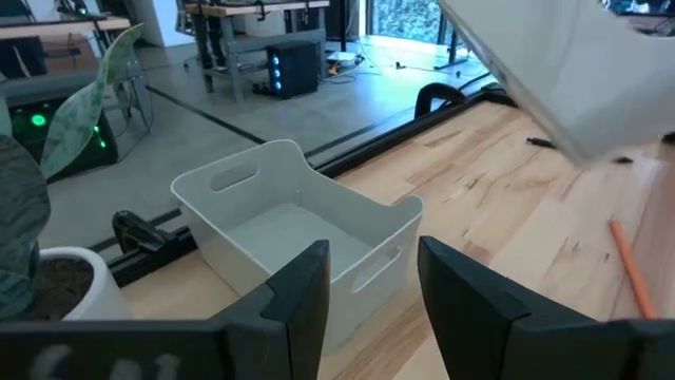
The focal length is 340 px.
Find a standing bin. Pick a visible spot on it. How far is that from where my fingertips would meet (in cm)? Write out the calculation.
Where the fingertips would meet: at (372, 253), depth ≈ 11.0 cm
Standing bin: at (295, 228), depth ≈ 37.0 cm
Forward = object depth - fingertip depth = 37.0 - 11.0 = 26.0 cm
Right of the fingertips ≈ -5.9 cm
Down from the fingertips ≈ 1.9 cm
Total distance = √(forward² + right² + down²) = √(26.0² + (-5.9)² + 1.9²) = 26.7 cm
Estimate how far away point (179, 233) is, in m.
0.339
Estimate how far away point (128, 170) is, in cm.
223.5
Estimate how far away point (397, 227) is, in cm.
30.2
